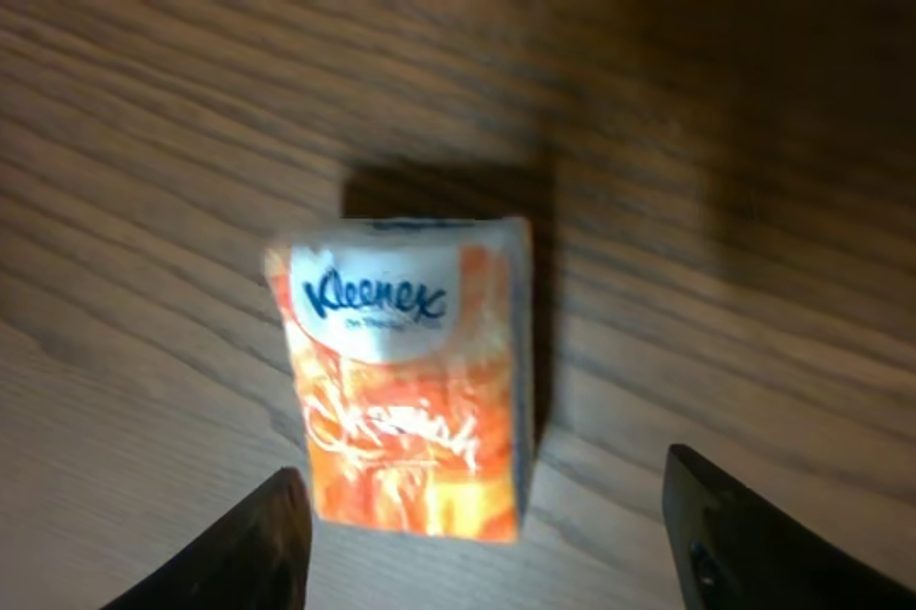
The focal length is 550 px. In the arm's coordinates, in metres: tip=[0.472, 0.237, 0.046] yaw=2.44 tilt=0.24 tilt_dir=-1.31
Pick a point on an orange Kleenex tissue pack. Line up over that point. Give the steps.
Orange Kleenex tissue pack: pixel (407, 382)
Going straight down, the gripper lands at: (488, 443)
Error right in the picture ≈ -0.016 m
Error up in the picture ≈ 0.014 m
Picture right, in the arm's axes = (cos(yaw), sin(yaw)) = (cos(2.44), sin(2.44)) = (-0.764, 0.645)
Picture up, in the arm's axes = (-sin(yaw), cos(yaw)) = (-0.645, -0.764)
Move = error right × picture right + error up × picture up = -0.016 × (-0.764, 0.645) + 0.014 × (-0.645, -0.764) = (0.003, -0.021) m
New position = tip + move = (0.472, 0.237) + (0.003, -0.021) = (0.475, 0.216) m
Length of the move = √(0.003² + (-0.021)²) = 0.021 m
Lined up to begin with (within 0.02 m)? 0.021 ≥ 0.02, so no
